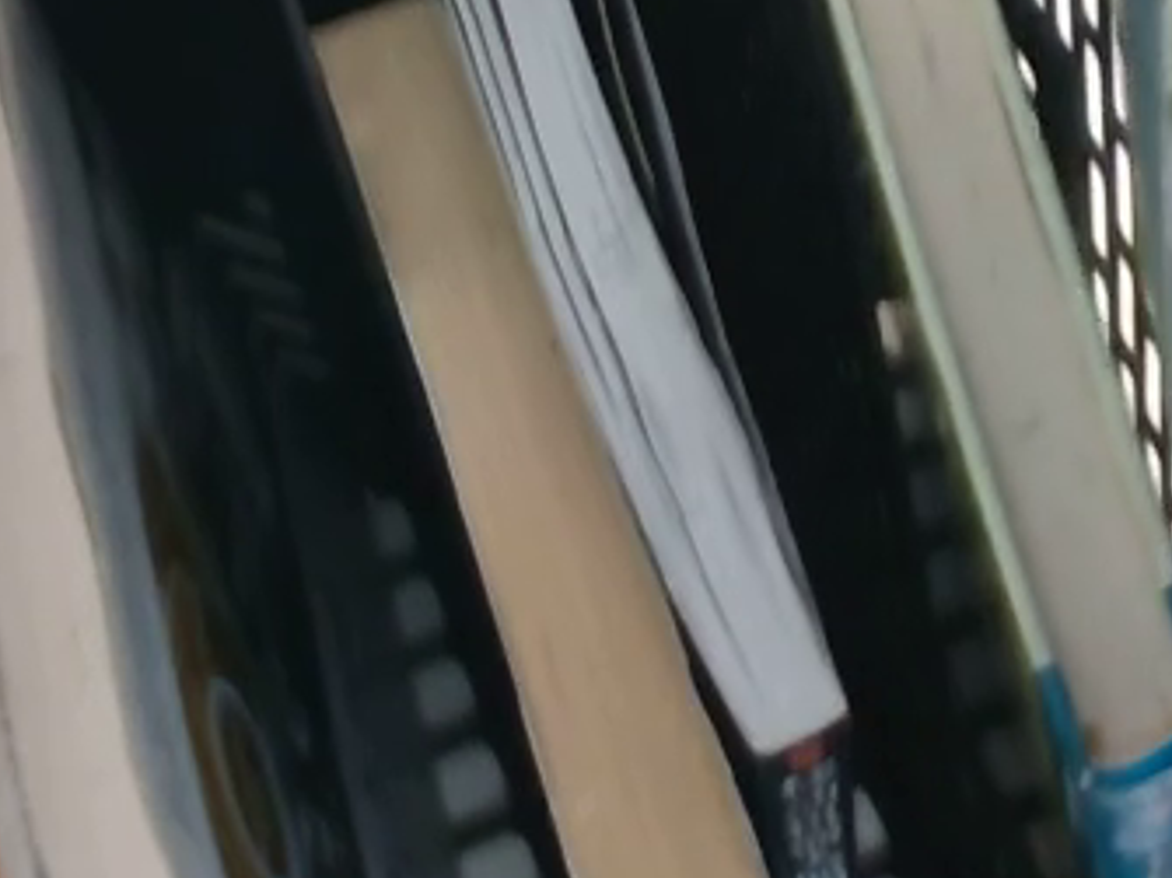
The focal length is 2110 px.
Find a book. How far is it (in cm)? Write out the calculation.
Position in the image: (1016, 362)
Edges: (914, 327), (1078, 276)
Span in pixels = √((1078 − 914)² + (327 − 276)²) = 172 px
True span ≈ 2.5 cm
Distance from the camera = focal length × true span ÷ span in pixels = 2110 × 2.5 ÷ 172 = 30.7 cm
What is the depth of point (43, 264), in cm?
30.7
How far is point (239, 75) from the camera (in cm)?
39.4
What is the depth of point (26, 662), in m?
0.27
